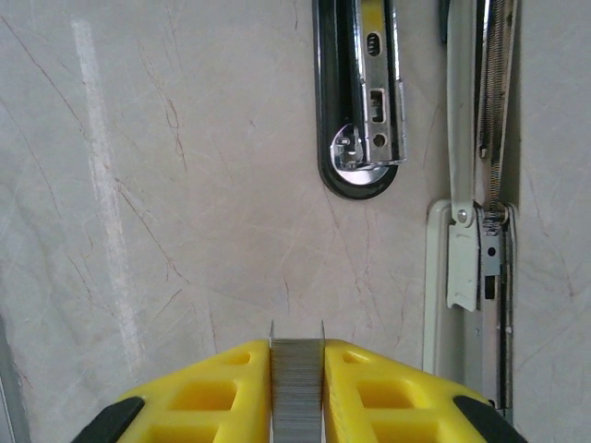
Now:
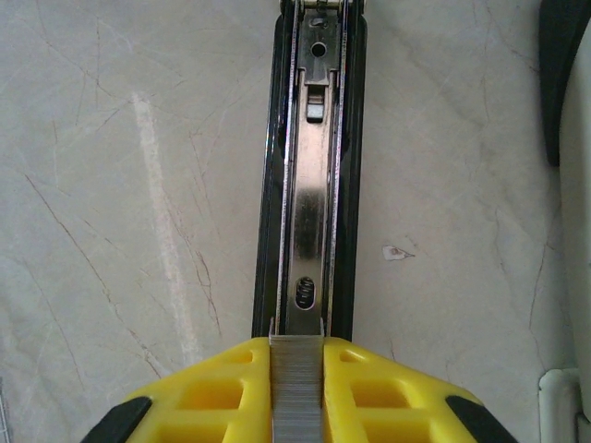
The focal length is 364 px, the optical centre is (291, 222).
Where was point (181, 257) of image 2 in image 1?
[153, 102]
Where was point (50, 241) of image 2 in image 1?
[27, 81]
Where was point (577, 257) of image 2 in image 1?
[453, 106]
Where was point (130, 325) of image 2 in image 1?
[105, 159]
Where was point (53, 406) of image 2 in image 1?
[30, 232]
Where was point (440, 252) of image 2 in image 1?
hidden
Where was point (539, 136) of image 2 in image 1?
[435, 23]
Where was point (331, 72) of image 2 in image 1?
out of view
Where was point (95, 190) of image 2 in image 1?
[73, 37]
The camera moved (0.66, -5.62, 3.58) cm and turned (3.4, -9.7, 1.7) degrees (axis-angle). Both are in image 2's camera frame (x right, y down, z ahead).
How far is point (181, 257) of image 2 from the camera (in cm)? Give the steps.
In image 1: (153, 102)
Lens distortion: small
Without the rotation = (153, 102) rotated by (-3.4, 9.7, -1.7) degrees = (219, 134)
Disparity in y = 134 - 257 = -123 px
Pixels from centre = 134 - 222 = -88 px
Depth = (focal length * move down - pixels from centre * move ahead) / disparity = (364 * (-5.62) - (-88) * 3.58) / (-123) = (-2045.68 - (-315.04)) / (-123) = -1730.64 / (-123) = 14.1 cm
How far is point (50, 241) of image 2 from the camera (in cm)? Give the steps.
In image 1: (27, 81)
Lens distortion: small
Without the rotation = (27, 81) rotated by (-3.4, 9.7, -1.7) degrees = (112, 124)
Disparity in y = 124 - 241 = -117 px
Pixels from centre = 124 - 222 = -98 px
Depth = (focal length * move down - pixels from centre * move ahead) / disparity = (364 * (-5.62) - (-98) * 3.58) / (-117) = (-2045.68 - (-350.84)) / (-117) = -1694.84 / (-117) = 14.5 cm
